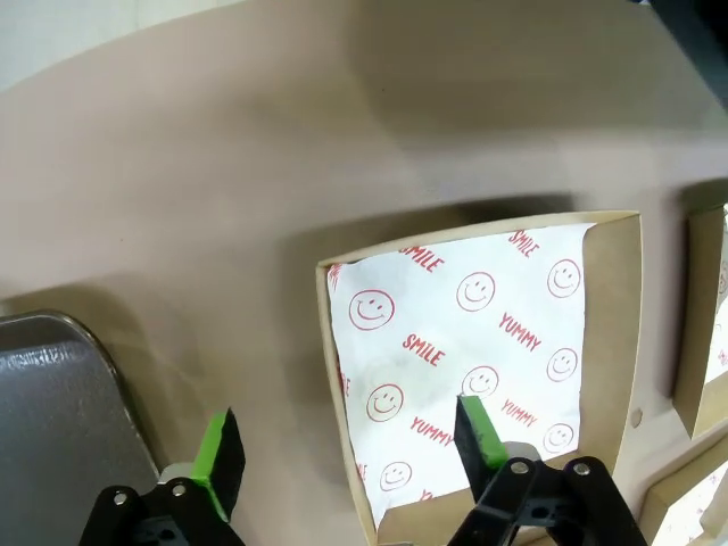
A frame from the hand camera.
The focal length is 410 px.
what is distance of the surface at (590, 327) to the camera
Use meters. 0.177 m.
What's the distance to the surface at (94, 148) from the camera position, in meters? 0.142 m.
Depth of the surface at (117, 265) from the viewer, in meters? 0.154 m.
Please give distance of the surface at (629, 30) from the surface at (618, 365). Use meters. 0.176 m.
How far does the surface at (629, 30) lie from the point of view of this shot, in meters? 0.156 m.
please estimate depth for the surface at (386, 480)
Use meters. 0.187 m.
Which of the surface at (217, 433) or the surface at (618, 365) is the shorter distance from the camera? The surface at (217, 433).
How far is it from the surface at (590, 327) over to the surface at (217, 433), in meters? 0.169 m.
